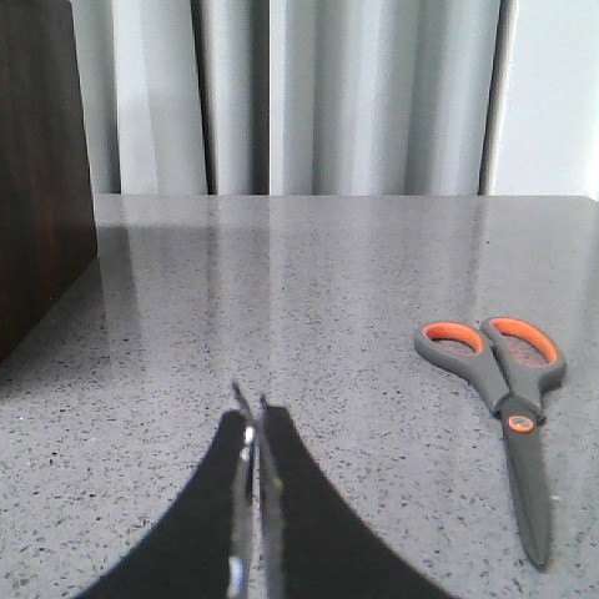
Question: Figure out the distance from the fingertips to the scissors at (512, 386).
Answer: The scissors at (512, 386) are 231 millimeters away.

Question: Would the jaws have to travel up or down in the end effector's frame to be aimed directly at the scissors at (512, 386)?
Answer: You'd move down.

